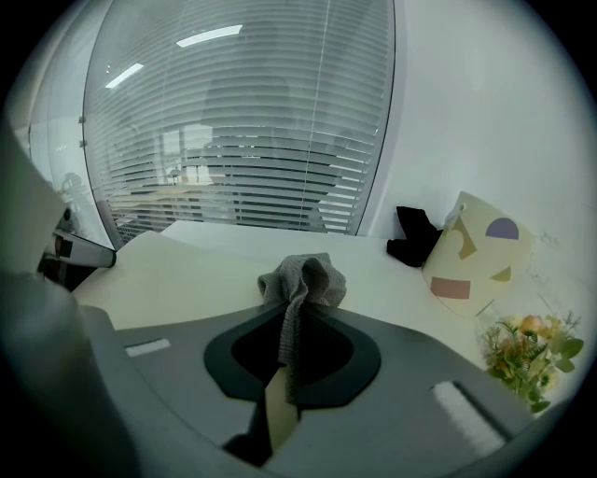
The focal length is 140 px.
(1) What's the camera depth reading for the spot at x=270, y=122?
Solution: About 9.8 inches.
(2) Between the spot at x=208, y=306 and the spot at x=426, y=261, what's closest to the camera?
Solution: The spot at x=208, y=306.
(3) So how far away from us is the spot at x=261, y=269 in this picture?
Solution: About 8.8 inches.
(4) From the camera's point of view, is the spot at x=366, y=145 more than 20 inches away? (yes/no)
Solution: No.
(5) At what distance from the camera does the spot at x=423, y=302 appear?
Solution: About 7.2 inches.
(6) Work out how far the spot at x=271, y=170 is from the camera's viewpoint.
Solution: About 12.1 inches.
